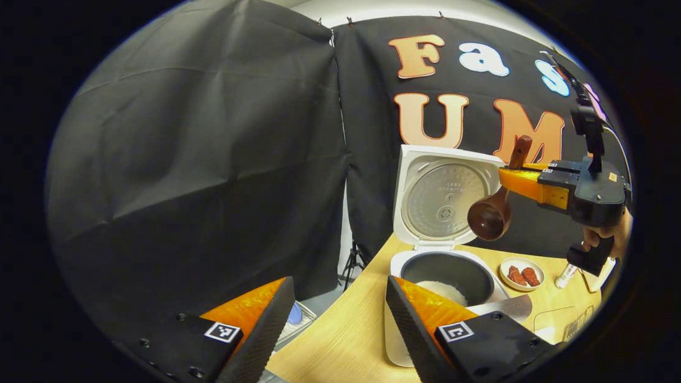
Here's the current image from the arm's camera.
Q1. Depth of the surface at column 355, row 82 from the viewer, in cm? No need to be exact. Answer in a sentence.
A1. The depth of the surface at column 355, row 82 is 90 centimetres.

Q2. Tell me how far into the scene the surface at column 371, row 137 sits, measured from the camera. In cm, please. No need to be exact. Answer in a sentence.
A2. From the viewpoint of this photo, the surface at column 371, row 137 is 97 centimetres away.

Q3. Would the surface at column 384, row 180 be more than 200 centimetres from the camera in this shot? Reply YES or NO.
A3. NO.

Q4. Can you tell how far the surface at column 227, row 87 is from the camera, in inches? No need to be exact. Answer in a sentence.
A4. The camera is separated from the surface at column 227, row 87 by 16 inches.

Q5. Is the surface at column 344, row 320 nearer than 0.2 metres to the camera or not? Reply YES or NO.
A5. NO.

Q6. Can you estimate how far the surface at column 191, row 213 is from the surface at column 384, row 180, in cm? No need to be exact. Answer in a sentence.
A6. The estimated distance from the surface at column 191, row 213 to the surface at column 384, row 180 is 87 centimetres.

